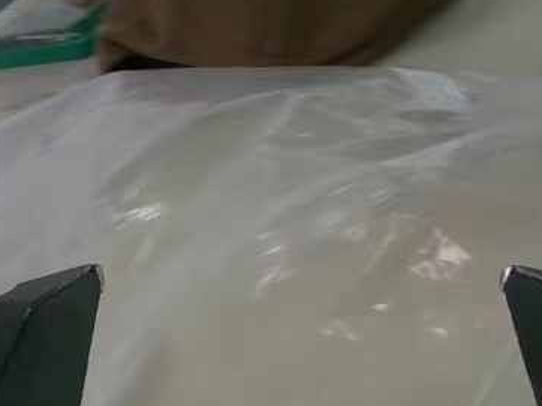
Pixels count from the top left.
Q: Which is nearer to us in this shot, pixel 527,343 or pixel 44,366?
A: pixel 44,366
Q: What distance separates pixel 6,26 from the camera?
A: approximately 497 millimeters
Q: Would you say pixel 384,18 lies more than 100 millimeters from where the camera is? (Y/N)
A: Y
Q: I wonder if pixel 60,321 is further away from the camera than pixel 384,32. (Y/N)
A: N
Q: depth from camera for pixel 69,372
A: approximately 85 millimeters
Q: What distance separates pixel 6,26 from pixel 60,321?
A: approximately 488 millimeters
